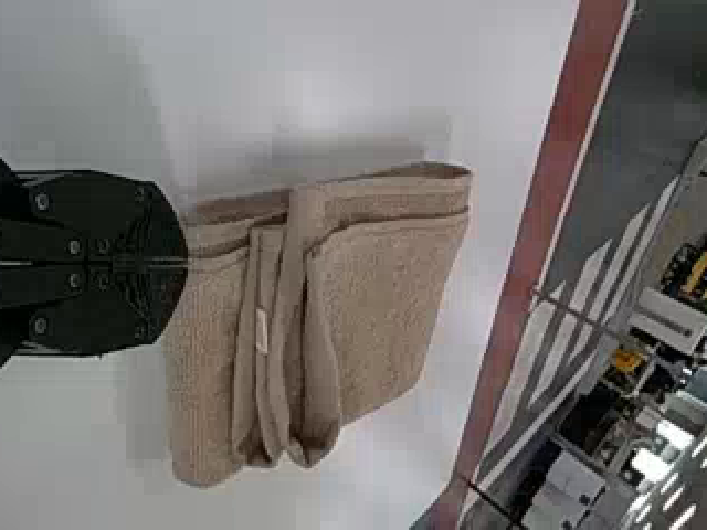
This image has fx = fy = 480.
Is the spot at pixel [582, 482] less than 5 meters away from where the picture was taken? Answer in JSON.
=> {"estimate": false}
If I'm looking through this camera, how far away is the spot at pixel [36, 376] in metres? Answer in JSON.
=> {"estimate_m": 0.21}
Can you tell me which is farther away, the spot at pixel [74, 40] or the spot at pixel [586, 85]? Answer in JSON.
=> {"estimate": "spot at pixel [586, 85]"}
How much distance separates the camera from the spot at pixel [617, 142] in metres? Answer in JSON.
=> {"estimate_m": 3.27}
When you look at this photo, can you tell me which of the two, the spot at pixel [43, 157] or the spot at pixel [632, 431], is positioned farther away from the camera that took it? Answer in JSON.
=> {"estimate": "spot at pixel [632, 431]"}
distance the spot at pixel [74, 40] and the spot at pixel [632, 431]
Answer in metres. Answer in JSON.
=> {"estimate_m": 9.65}
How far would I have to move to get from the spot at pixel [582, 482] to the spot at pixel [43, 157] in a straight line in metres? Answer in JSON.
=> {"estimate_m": 8.97}
